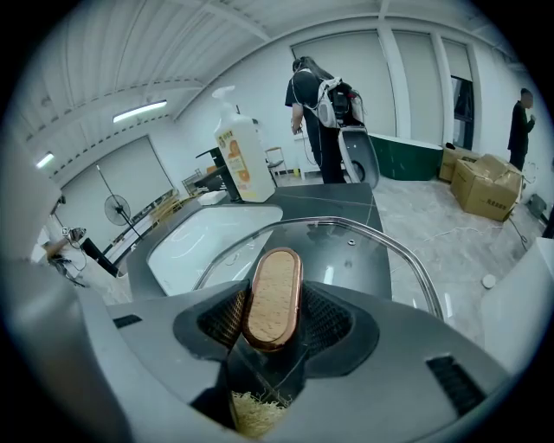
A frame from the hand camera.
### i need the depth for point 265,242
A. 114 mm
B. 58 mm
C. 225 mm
C.

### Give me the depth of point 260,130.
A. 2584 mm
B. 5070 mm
A.

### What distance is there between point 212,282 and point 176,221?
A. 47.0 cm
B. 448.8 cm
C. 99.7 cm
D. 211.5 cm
A.

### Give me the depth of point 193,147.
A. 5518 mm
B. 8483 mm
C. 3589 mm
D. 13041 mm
C.

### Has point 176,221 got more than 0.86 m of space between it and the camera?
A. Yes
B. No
B.

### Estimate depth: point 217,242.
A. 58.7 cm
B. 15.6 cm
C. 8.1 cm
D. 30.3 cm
D.

